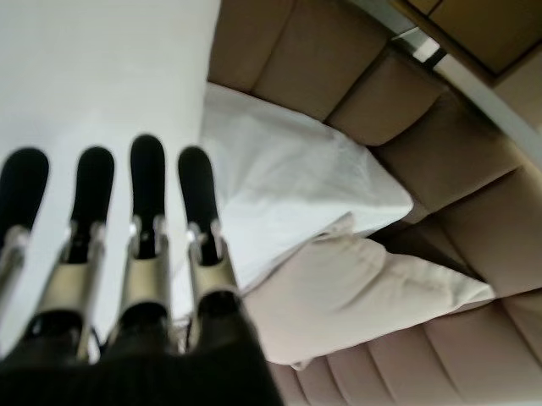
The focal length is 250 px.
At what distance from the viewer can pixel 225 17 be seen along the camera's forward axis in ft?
0.87

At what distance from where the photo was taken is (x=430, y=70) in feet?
1.10

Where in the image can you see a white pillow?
[288,187]

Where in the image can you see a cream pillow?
[356,288]

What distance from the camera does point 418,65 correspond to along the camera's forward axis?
1.082ft

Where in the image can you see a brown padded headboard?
(457, 220)

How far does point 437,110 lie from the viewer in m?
0.37

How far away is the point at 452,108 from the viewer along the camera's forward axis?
36.9 cm

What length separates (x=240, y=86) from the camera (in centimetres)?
32.5
